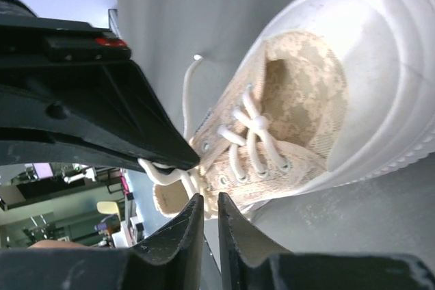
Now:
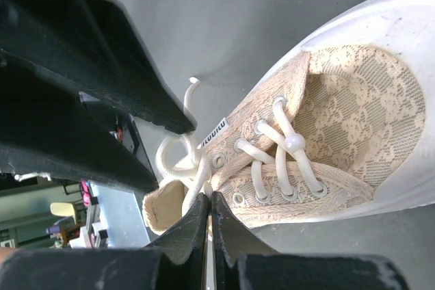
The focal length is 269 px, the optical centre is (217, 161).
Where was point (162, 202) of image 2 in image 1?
[170, 189]
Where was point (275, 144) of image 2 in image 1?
[246, 127]
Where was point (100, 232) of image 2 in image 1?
[136, 225]
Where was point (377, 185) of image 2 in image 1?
[327, 155]
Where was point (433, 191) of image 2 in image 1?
[370, 157]
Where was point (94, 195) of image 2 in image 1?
[129, 191]
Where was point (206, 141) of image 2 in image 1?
[197, 130]
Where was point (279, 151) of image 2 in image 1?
[249, 133]
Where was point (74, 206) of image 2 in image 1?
[118, 204]
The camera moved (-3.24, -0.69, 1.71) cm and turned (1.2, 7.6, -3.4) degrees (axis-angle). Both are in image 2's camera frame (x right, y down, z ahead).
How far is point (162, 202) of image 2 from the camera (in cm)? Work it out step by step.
Same point in image 1: (170, 189)
Lens distortion: small
Without the rotation = (170, 189) rotated by (-1.2, -7.6, 3.4) degrees = (130, 192)
Shift in x = 130 - 162 = -32 px
Pixels from centre = 130 - 217 = -87 px
Depth = (focal length × move right - pixels from centre × move ahead) / shift = (269 × (-3.24) - (-87) × 1.71) / (-32) = (-871.56 - (-148.77)) / (-32) = -722.79 / (-32) = 22.6 cm
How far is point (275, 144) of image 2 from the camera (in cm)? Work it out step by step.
Same point in image 1: (246, 127)
Lens distortion: small
Without the rotation = (246, 127) rotated by (-1.2, -7.6, 3.4) degrees = (212, 134)
Shift in x = 212 - 275 = -63 px
Pixels from centre = 212 - 217 = -5 px
Depth = (focal length × move right - pixels from centre × move ahead) / shift = (269 × (-3.24) - (-5) × 1.71) / (-63) = (-871.56 - (-8.55)) / (-63) = -863.01 / (-63) = 13.7 cm
